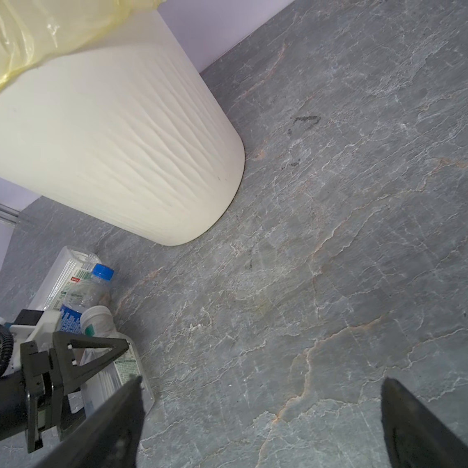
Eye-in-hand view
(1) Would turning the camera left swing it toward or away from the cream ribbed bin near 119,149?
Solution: toward
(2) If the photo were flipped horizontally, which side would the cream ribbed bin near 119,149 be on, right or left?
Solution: right
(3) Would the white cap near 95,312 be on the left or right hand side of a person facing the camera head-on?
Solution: right
